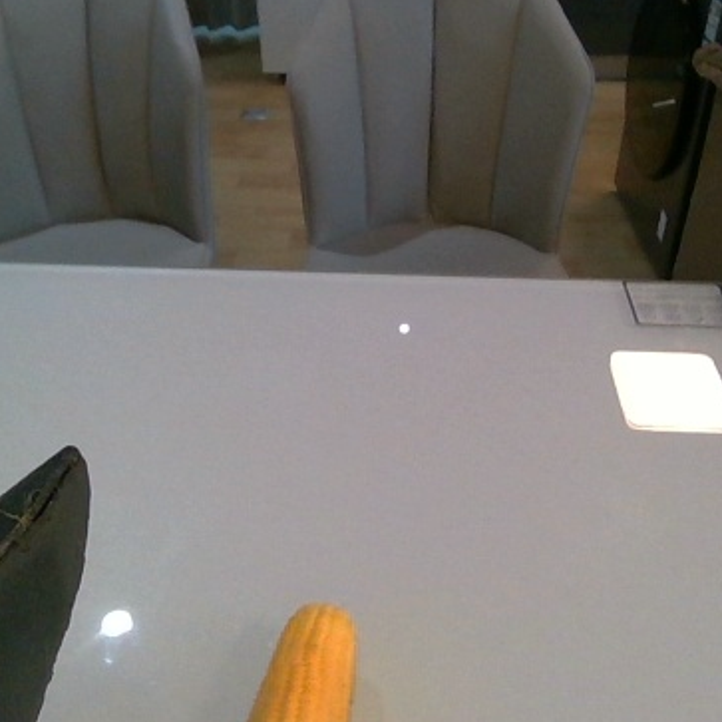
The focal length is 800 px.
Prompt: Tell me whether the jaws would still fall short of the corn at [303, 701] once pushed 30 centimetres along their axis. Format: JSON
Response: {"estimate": false}

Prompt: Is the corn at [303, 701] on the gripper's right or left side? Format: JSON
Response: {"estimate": "left"}

